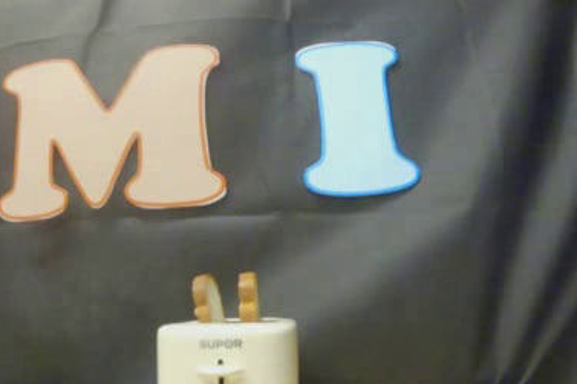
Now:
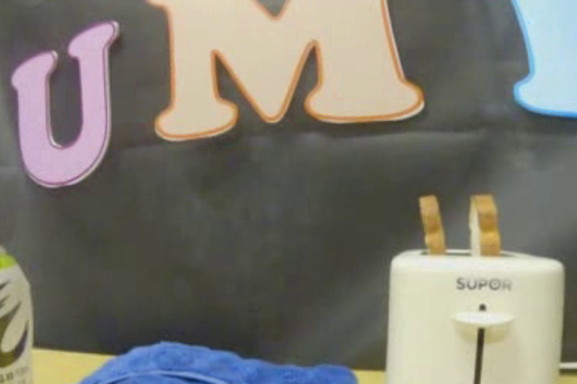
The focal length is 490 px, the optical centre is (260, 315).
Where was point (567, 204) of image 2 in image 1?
[343, 274]
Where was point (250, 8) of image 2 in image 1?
[88, 99]
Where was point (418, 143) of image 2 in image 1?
[220, 225]
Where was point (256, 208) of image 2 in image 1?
[78, 282]
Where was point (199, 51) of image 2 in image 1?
[40, 139]
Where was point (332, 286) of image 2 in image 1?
[142, 350]
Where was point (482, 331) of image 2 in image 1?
[221, 379]
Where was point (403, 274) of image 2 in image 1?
[165, 339]
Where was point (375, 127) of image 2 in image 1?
[183, 212]
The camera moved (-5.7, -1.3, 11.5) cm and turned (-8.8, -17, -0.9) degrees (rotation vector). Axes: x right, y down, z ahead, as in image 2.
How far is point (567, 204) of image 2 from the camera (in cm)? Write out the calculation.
Same point in image 1: (343, 274)
Lens distortion: too large to triangulate
Depth ~ 52.3 cm
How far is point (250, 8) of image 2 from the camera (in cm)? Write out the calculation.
Same point in image 1: (88, 99)
Lens distortion: too large to triangulate
Depth ~ 60.5 cm
